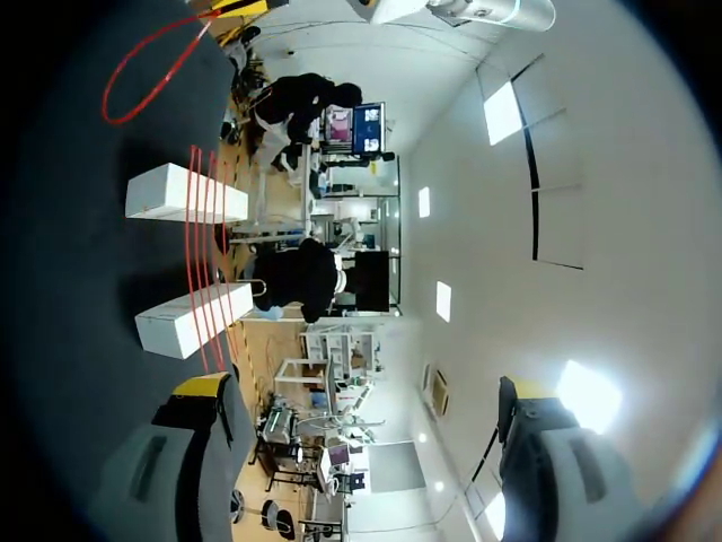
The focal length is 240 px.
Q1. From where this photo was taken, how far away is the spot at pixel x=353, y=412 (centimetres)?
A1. about 254.8 centimetres

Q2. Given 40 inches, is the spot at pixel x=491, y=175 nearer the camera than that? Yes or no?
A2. no

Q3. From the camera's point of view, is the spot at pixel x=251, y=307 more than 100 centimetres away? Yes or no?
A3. no

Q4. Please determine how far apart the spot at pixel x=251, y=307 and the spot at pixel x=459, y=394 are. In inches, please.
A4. about 136.9 inches

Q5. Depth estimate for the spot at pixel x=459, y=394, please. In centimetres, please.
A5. about 306.2 centimetres

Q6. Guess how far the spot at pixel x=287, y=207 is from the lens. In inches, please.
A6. about 150.0 inches

